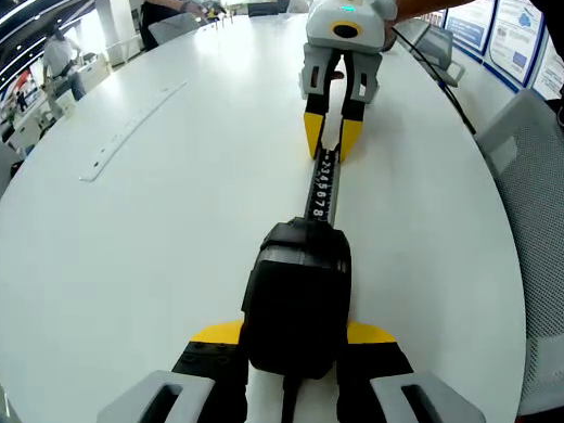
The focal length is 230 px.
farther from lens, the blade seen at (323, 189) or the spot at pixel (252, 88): The spot at pixel (252, 88)
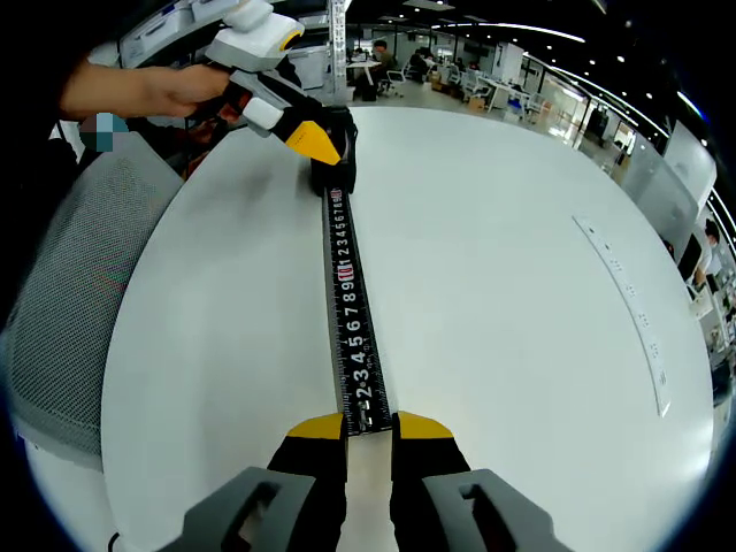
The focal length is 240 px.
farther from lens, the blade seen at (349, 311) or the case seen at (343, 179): The case
